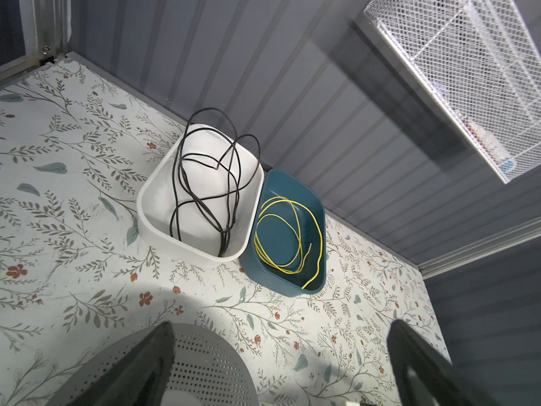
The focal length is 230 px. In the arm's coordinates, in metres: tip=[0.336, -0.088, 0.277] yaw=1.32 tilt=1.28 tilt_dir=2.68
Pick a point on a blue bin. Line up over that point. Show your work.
Blue bin: pixel (277, 239)
Going straight down, the gripper lands at: (142, 395)
Offset right in the image: about 0.172 m
Offset up in the image: about 0.254 m
Image right, in the arm's axes = (cos(yaw), sin(yaw)) = (cos(1.32), sin(1.32)) = (0.248, 0.969)
Image up, in the arm's axes = (-sin(yaw), cos(yaw)) = (-0.969, 0.248)
Move = offset right * image right + offset up * image up = 0.172 * (0.248, 0.969) + 0.254 * (-0.969, 0.248) = (-0.203, 0.230) m
New position = tip + move = (0.336, -0.088) + (-0.203, 0.230) = (0.133, 0.142) m
Length of the move = sqrt((-0.203)^2 + 0.230^2) = 0.307 m
Lined up before moving (within 0.02 m)? 0.307 >= 0.02, so no
